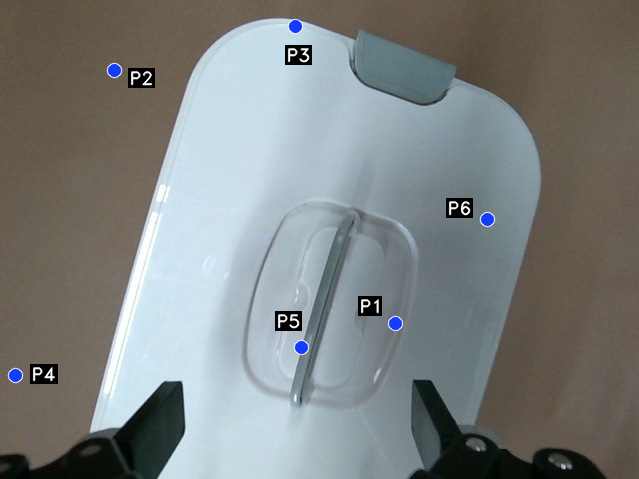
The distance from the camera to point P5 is 243 millimetres.
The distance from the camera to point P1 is 253 millimetres.
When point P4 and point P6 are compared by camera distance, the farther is point P4.
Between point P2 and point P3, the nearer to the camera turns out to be point P3.
